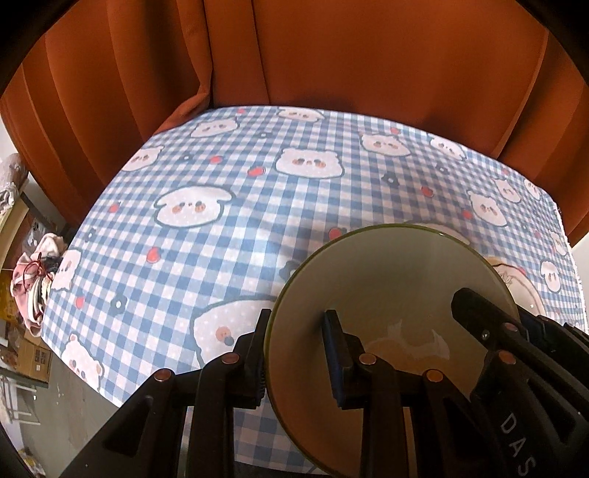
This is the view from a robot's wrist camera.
Prompt: Where in the image can you see a blue-and-white checked tablecloth?
Response: (x=228, y=235)

Prompt: Does the spot at (x=452, y=272) or the spot at (x=377, y=187) sit farther from the camera?
Response: The spot at (x=377, y=187).

Prompt: the depth at the spot at (x=274, y=212)? A rough figure will do.
Response: ~271 mm.

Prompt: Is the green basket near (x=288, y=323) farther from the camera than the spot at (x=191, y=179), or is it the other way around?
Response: This image doesn't seem to have a green basket in it.

